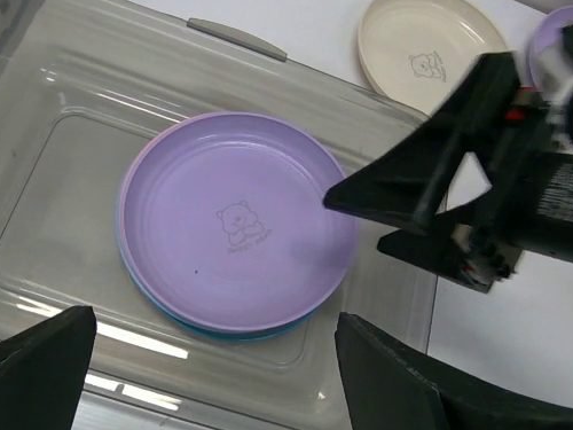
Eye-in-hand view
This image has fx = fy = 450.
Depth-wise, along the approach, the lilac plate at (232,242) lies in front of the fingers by 0.18 metres.
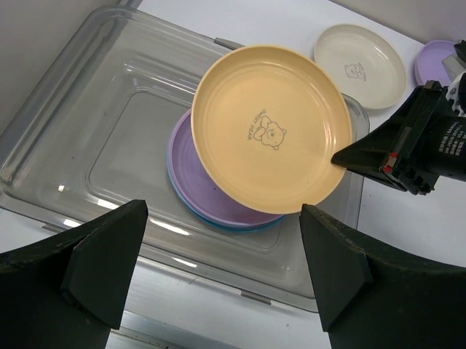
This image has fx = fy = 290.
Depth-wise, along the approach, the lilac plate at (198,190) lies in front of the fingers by 0.15 metres.
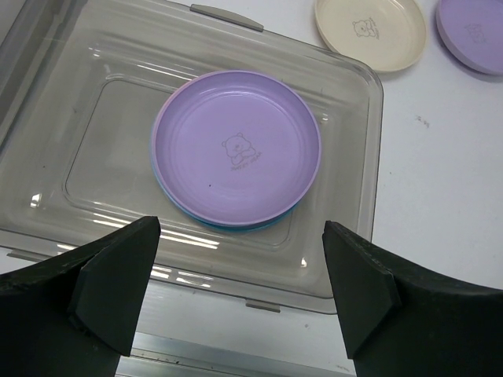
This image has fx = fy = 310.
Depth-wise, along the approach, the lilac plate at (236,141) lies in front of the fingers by 0.21 metres.
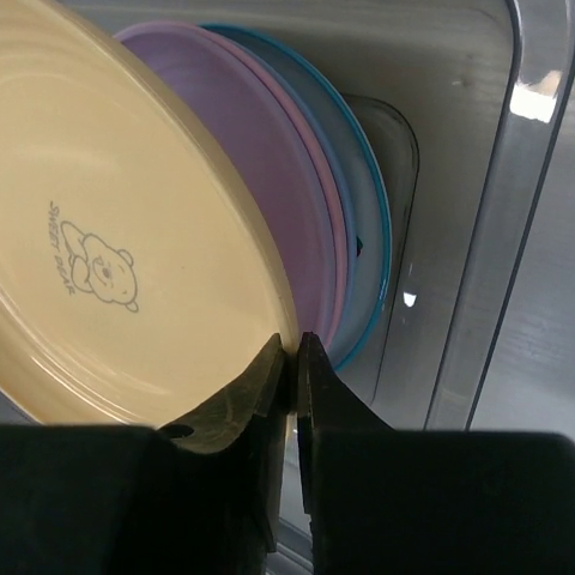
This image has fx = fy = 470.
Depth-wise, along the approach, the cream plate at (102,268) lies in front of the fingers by 0.04 metres.
